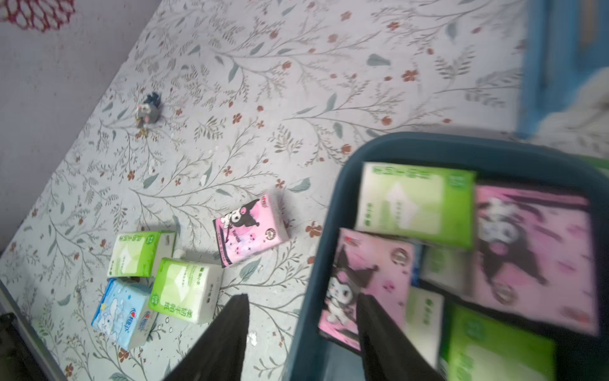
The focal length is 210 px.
Which is horizontally closer to the image's left edge, the pink pack seen at (250, 229) or the green pack seen at (415, 201)?
Answer:
the pink pack
Suppose the picture is spun 180°: on which side of the pink pack seen at (250, 229) does the green pack seen at (415, 201) land, right or left?
Answer:
left
